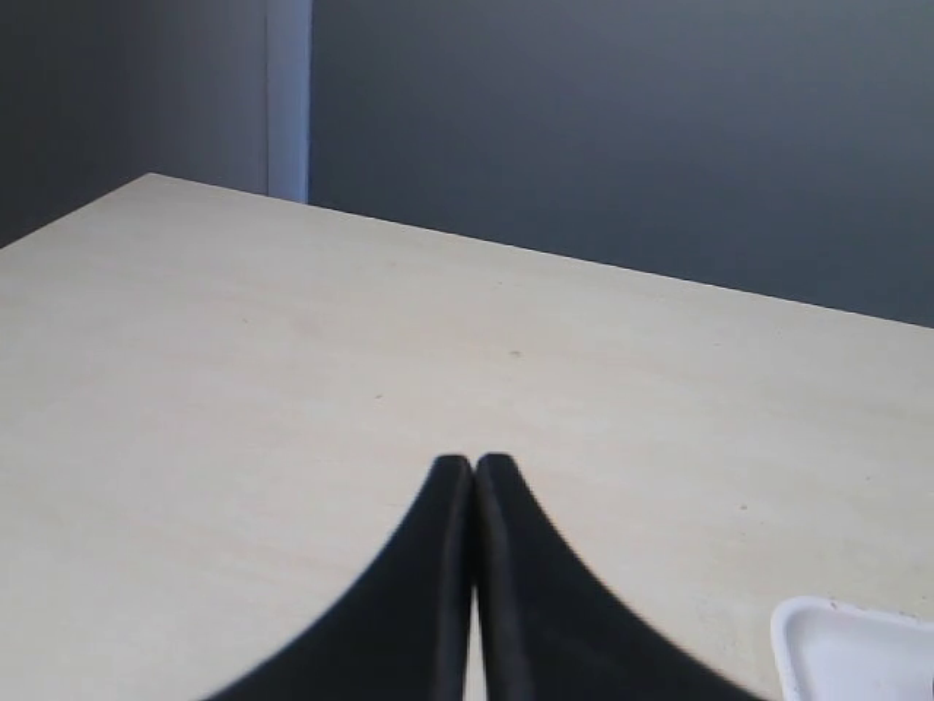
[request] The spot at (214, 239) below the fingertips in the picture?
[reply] no
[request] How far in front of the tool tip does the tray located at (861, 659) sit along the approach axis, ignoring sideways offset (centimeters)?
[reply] 15.9 cm
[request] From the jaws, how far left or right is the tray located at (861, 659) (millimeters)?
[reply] right by 183 mm
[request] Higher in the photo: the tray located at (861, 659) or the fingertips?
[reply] the fingertips
